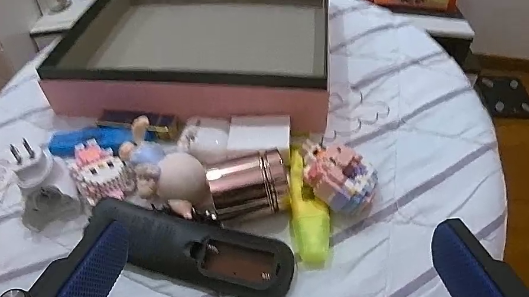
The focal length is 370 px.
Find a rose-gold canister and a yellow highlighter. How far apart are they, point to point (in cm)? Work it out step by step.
Rose-gold canister: pixel (249, 187), depth ≈ 23.8 cm
Yellow highlighter: pixel (308, 214), depth ≈ 24.6 cm
Offset across the image ≈ 4.5 cm
Depth offset = 24.6 - 23.8 = 0.8 cm
Distance = √(offset across the image² + depth offset²) = √(4.5² + 0.8²) = 4.6 cm
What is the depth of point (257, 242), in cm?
23.2
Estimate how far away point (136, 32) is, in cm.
43.2
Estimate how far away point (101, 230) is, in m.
0.093
